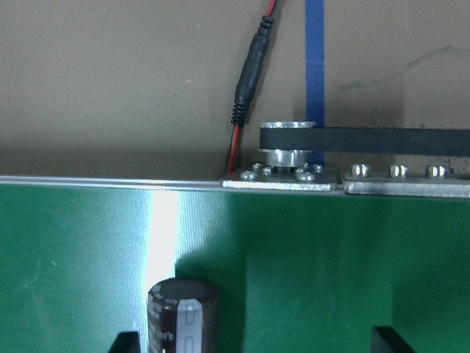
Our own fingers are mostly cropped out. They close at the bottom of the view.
In the plane at right angles to the fingers, the tool must move to align with the capacitor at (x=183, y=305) by 2.8 cm to the left and 1.6 cm up.
The depth of the capacitor is 15.1 cm.
